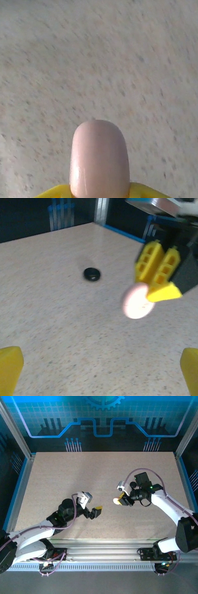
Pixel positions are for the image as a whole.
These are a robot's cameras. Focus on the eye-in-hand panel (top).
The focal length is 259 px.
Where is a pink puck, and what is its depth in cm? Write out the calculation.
Position in the image: (99, 186)
Endpoints: (70, 186), (129, 186)
Apparent size = 129 − 70 = 59 px
Actual size ≈ 1.9 cm
Depth = focal length × actual size / apparent size = 259 × 1.9 / 59 = 8.3 cm
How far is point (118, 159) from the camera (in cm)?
8.6
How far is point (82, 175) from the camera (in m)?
0.082
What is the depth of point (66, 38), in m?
0.274
